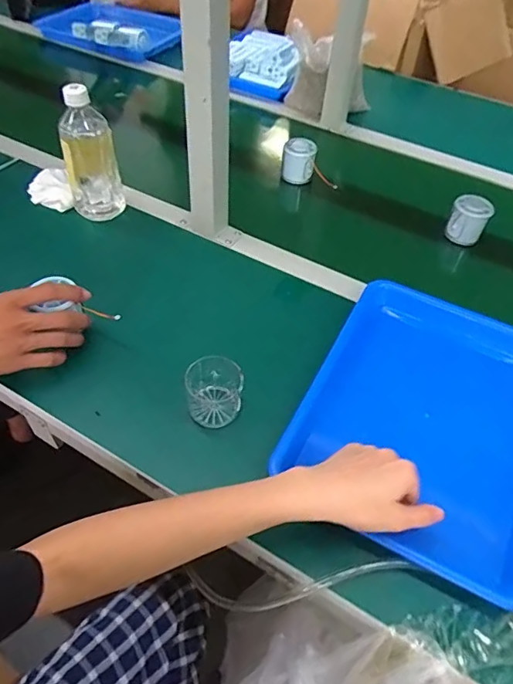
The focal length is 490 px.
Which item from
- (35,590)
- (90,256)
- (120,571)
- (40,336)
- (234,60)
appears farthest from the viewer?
(234,60)

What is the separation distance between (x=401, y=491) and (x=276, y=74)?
38.55 inches

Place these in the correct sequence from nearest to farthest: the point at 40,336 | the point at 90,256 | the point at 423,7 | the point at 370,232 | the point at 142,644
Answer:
the point at 40,336, the point at 142,644, the point at 90,256, the point at 370,232, the point at 423,7

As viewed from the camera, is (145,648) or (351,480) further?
(145,648)

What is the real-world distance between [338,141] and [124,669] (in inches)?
38.26

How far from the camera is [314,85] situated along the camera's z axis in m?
0.96

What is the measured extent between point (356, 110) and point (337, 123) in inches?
3.12

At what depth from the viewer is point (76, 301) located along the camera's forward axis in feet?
1.83

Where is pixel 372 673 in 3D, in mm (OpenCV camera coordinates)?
(102, 290, 427)

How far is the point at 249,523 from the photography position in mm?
400

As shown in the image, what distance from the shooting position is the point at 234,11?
137.4 centimetres

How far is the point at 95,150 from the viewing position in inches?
26.70

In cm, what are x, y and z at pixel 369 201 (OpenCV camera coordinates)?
(20.5, -25.4, 88.6)

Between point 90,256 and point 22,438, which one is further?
point 22,438

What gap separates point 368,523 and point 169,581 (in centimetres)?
39.8

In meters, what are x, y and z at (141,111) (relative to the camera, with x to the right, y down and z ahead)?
(-0.317, -0.638, 1.353)

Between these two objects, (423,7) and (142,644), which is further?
(423,7)

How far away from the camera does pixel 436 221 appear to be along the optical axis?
0.88m

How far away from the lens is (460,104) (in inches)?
46.19

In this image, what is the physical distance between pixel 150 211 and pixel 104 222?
73 mm

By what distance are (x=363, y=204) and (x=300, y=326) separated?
0.34 meters

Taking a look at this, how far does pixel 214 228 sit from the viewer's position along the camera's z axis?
727 millimetres

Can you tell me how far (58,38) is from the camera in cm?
121.6
